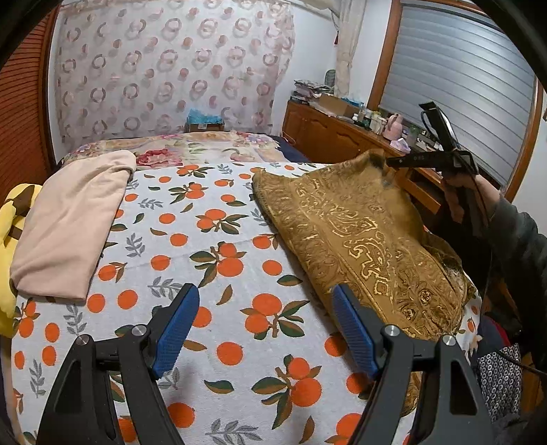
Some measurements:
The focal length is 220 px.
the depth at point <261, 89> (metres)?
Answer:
Approximately 1.861 metres.
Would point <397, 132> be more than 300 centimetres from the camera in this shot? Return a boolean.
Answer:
False
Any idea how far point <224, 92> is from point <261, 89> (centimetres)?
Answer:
I'd say 37.1 centimetres.
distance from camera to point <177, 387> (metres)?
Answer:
Somewhere near 0.112 metres.
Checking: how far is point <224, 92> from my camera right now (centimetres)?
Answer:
Approximately 174.2 centimetres.
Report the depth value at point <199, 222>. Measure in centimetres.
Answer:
25.1 centimetres or so.
